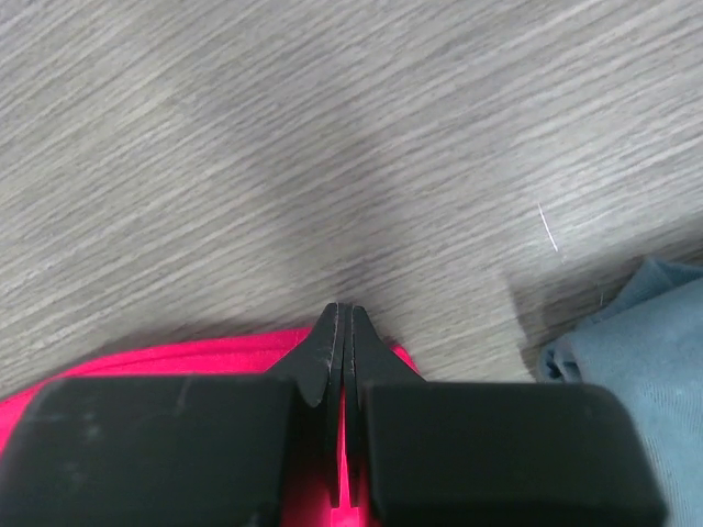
### Which one is less deep in the scene, point (558, 424) or point (177, 266)?
A) point (558, 424)
B) point (177, 266)
A) point (558, 424)

### Give an estimate of the distance between point (575, 71) and point (604, 228).
A) 5cm
B) 10cm
C) 21cm
A) 5cm

### Is point (604, 228) more distant from the camera than 10cm?
A) No
B) Yes
B) Yes

### What depth does the camera see point (551, 109) at?
A) 34cm
B) 21cm
C) 13cm
C) 13cm

### Which one is more distant from the lens: point (186, 143) or point (575, 71)?
A) point (575, 71)
B) point (186, 143)
B) point (186, 143)

### Range to point (64, 110)?
A) 32cm
B) 15cm
C) 66cm
B) 15cm

### Give the 3D distance separating point (558, 424) and point (551, 109).
A) 12cm
B) 6cm
C) 8cm
A) 12cm

